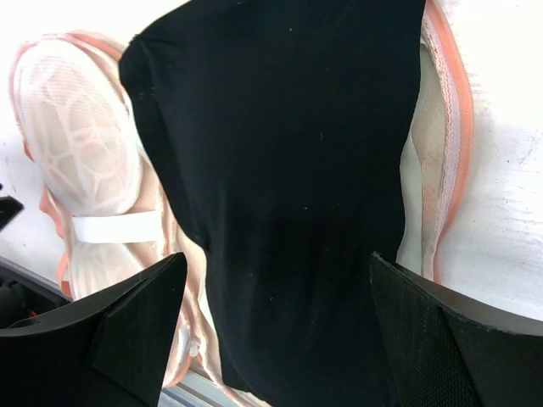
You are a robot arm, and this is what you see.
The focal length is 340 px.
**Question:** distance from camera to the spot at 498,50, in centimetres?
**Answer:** 13.7 cm.

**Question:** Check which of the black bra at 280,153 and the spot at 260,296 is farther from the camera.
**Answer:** The spot at 260,296.

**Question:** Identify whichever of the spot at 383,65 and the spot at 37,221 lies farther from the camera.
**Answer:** The spot at 37,221.

